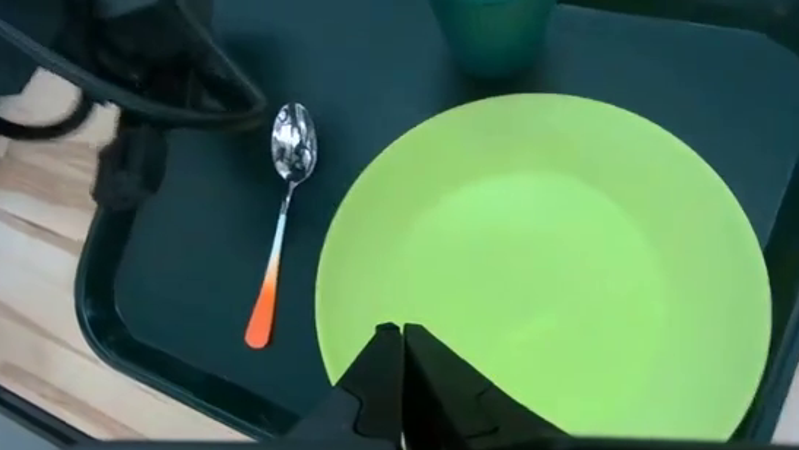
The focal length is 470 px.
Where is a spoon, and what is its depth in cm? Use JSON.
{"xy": [292, 129], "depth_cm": 32.5}
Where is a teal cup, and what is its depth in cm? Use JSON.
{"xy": [494, 29], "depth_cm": 26.5}
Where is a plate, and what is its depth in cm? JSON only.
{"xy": [539, 233], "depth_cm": 29.0}
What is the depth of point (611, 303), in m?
0.27
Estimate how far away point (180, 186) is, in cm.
36.9
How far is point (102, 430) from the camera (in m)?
0.36
